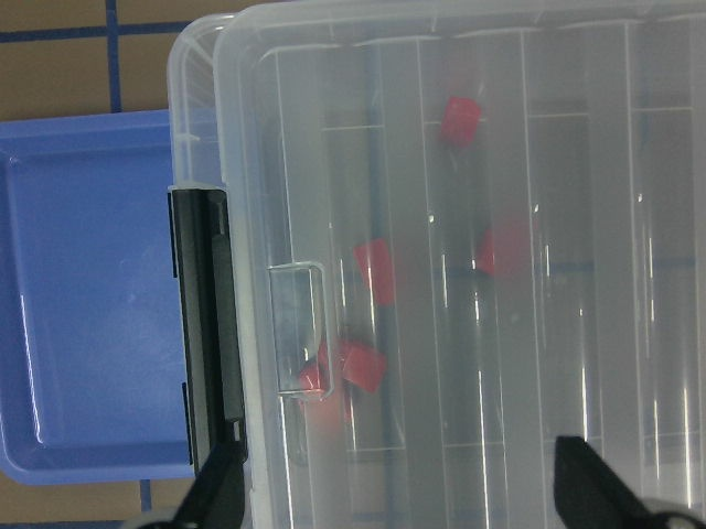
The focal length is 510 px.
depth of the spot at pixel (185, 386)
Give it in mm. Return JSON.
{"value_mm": 312}
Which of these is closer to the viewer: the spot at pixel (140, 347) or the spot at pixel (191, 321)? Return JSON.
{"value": "spot at pixel (191, 321)"}
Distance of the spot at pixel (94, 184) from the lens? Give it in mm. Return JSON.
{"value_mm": 476}
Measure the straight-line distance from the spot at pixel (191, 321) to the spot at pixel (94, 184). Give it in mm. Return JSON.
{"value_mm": 251}
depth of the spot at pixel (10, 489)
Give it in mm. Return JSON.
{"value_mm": 502}
